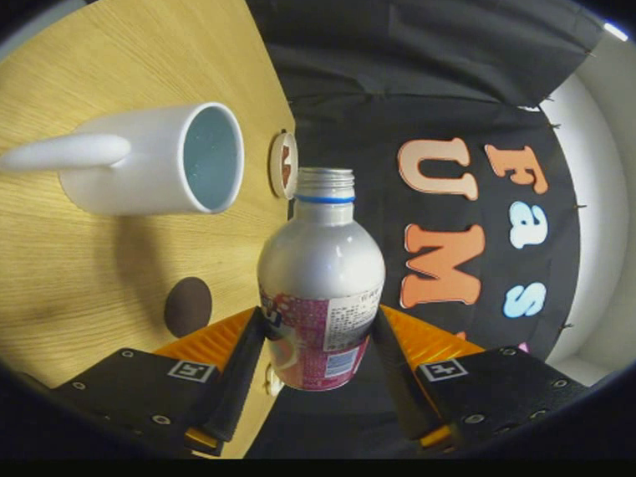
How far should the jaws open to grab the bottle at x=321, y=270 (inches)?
My estimate is 2.3 in.
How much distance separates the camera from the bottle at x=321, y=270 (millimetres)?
I'd say 105 mm.
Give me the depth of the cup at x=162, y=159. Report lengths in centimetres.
8.6 cm, roughly.
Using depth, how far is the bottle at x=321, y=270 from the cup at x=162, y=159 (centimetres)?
About 7.9 cm.
